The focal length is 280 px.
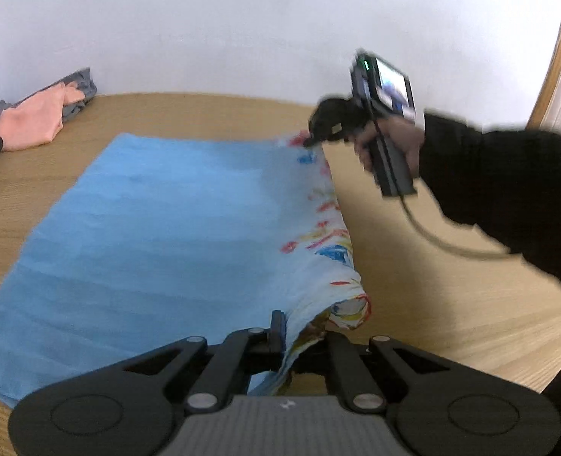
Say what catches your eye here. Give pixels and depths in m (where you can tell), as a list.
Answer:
- wooden table (438,284)
- blue cloth (165,227): 0.312 m

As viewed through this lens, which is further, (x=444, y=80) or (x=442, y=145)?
(x=444, y=80)

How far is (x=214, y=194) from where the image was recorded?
14.41 inches

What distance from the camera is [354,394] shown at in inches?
2.26

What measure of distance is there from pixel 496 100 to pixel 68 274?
123.3cm

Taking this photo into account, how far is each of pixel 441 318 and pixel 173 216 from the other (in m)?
0.352

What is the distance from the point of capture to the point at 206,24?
57.5cm

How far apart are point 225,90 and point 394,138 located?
0.562 m

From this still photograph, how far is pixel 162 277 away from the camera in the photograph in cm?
26.5

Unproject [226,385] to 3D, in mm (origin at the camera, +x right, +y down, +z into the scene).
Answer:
(-14, 39, 62)

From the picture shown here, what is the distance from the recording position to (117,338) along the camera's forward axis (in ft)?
0.679

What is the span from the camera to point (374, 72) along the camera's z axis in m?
0.296

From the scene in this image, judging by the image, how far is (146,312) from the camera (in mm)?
233

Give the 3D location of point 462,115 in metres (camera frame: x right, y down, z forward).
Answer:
(0.619, -0.400, 0.776)

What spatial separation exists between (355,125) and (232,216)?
0.188 metres

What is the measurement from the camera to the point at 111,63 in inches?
22.84

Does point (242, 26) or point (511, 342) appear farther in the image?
point (242, 26)
